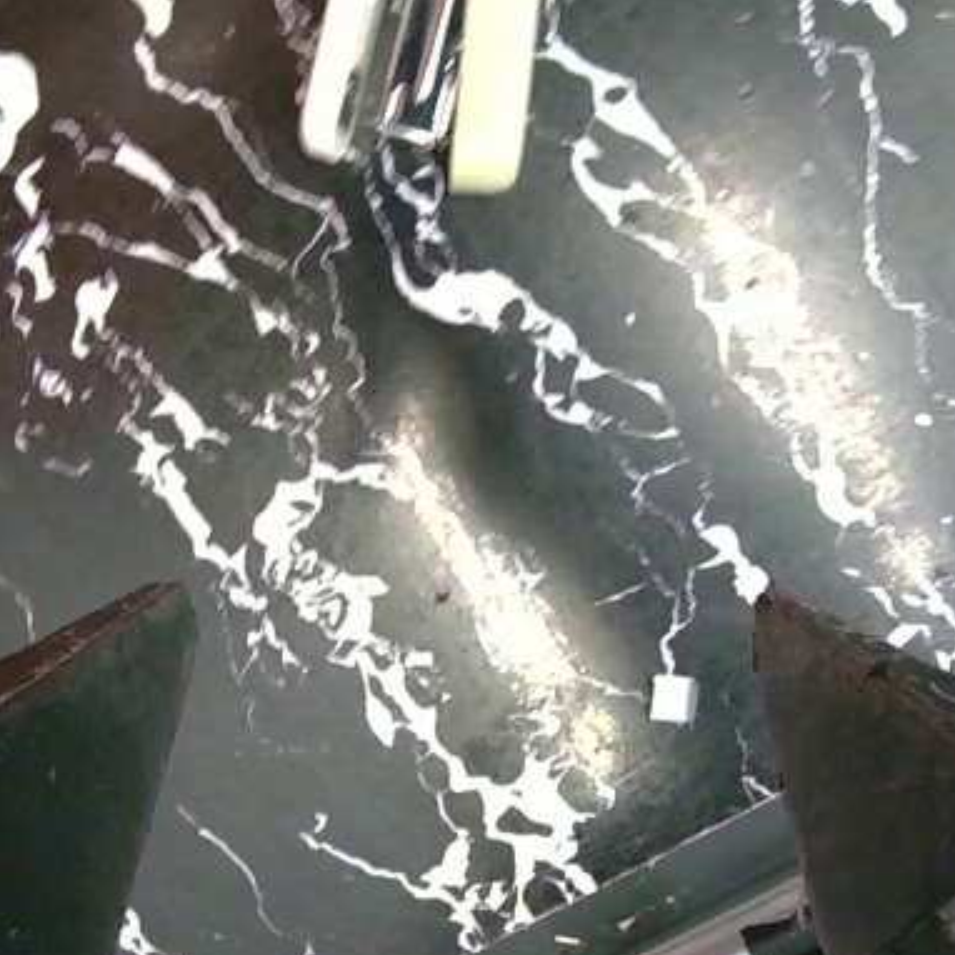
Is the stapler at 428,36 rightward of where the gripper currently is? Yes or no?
no

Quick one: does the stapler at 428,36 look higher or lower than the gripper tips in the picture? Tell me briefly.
The stapler at 428,36 is higher in the picture.

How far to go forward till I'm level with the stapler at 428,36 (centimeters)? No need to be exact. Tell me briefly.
Something like 14 centimetres.

